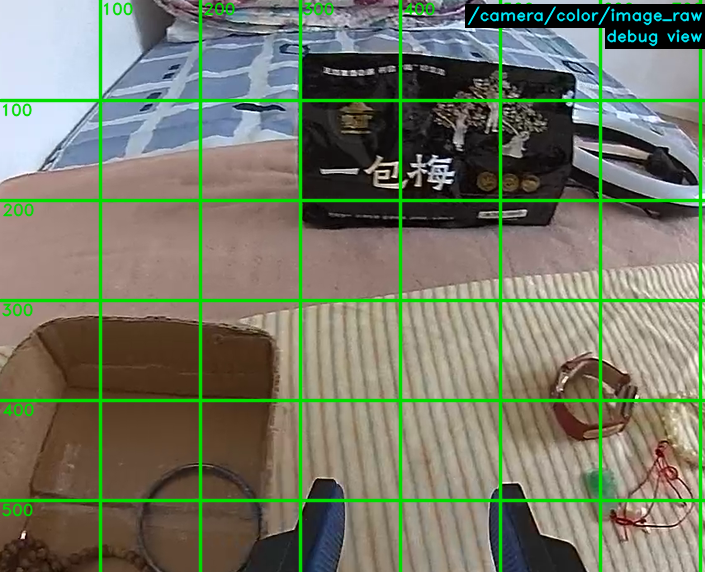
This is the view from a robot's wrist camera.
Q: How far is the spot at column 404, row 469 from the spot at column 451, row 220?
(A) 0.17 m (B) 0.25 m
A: (B)
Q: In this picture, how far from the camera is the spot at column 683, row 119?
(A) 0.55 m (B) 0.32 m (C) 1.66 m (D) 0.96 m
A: (C)
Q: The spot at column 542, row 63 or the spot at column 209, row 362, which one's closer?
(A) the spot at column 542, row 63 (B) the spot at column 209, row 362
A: (B)
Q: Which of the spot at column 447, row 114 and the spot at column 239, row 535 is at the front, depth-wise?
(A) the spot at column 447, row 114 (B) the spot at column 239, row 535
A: (B)
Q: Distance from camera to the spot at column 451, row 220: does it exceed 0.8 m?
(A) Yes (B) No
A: (B)
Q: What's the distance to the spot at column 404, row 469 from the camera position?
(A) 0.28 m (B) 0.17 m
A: (A)
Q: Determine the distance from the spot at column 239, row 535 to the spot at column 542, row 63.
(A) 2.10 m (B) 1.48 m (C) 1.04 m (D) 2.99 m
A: (C)
